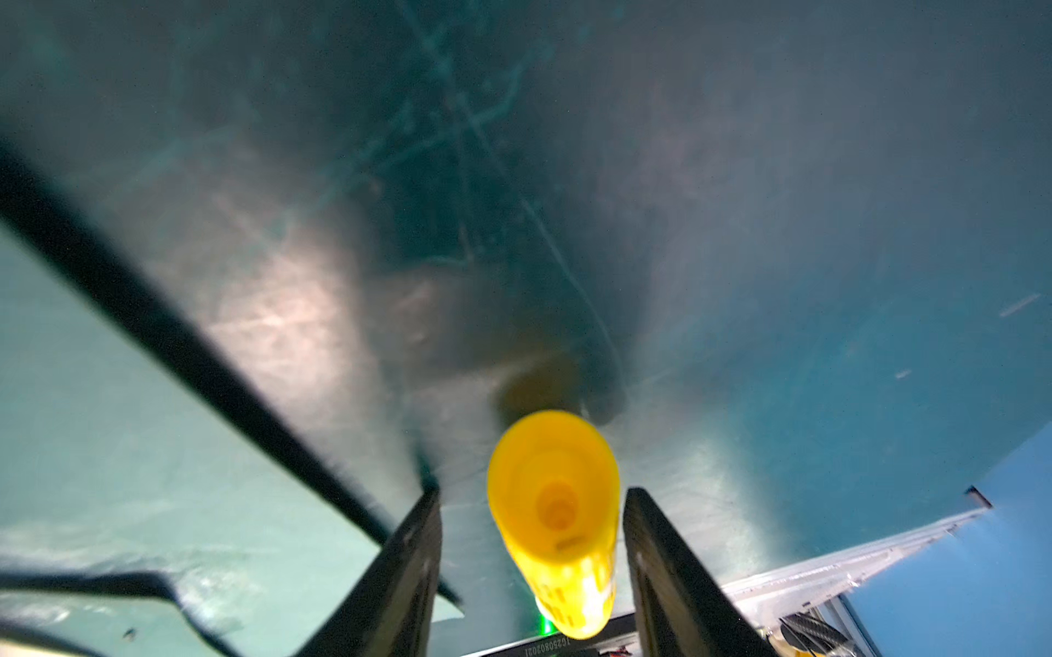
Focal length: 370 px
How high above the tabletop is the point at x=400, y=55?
~0.0 centimetres
